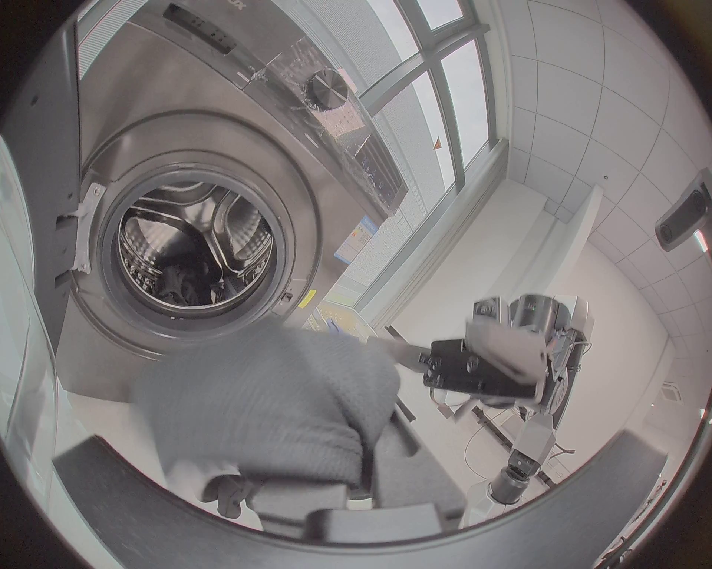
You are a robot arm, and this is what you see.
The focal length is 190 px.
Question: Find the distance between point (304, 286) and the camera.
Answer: It's about 41.9 centimetres away.

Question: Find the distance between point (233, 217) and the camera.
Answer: It's about 47.8 centimetres away.

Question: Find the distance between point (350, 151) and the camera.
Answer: It's about 27.2 centimetres away.

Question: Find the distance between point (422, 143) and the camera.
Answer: It's about 126.9 centimetres away.

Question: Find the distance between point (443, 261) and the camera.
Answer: It's about 240.2 centimetres away.

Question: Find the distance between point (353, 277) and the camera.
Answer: It's about 190.7 centimetres away.

